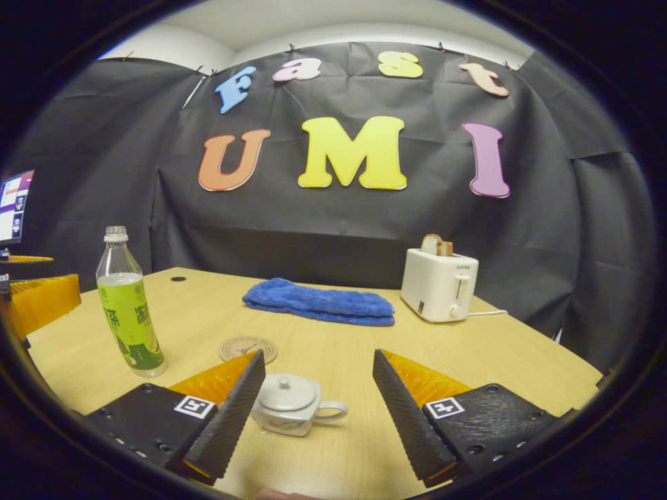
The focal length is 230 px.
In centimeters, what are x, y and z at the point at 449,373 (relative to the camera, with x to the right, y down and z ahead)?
(17.7, 20.8, 25.1)

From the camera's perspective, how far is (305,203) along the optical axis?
0.698 metres

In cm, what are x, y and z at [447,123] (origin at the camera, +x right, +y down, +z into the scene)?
(40.8, -50.7, 58.4)

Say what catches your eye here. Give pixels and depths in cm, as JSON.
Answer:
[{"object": "tabletop", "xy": [328, 348], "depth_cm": 33.9}]

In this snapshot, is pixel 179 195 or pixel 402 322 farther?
pixel 179 195

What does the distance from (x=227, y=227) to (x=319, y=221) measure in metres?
0.341

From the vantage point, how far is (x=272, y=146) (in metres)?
0.717

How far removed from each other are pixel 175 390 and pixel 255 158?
83.5 cm

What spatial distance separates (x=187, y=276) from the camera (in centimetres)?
67.7

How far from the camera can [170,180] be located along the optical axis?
76.7cm

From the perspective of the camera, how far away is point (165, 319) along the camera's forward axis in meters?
0.340

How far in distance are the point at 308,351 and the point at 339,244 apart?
420mm

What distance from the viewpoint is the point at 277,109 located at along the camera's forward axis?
0.722 m

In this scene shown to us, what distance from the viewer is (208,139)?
2.540ft

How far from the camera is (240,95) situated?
0.760 m

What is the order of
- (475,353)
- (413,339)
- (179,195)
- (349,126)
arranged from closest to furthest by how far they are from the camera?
1. (475,353)
2. (413,339)
3. (349,126)
4. (179,195)

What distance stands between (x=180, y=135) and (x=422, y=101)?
1.132 metres

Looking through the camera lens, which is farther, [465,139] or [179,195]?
[179,195]
